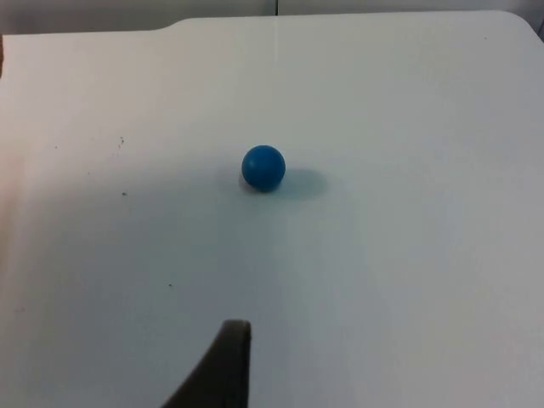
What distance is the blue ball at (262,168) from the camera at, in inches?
Roughly 18.3 inches.

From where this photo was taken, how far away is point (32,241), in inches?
It's 17.9 inches away.

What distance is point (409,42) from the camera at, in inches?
The camera is 26.1 inches from point (409,42).

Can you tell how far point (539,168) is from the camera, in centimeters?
It's 52.3 centimeters away.

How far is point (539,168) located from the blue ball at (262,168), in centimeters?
About 28.2 centimeters apart.

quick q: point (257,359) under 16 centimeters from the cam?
no

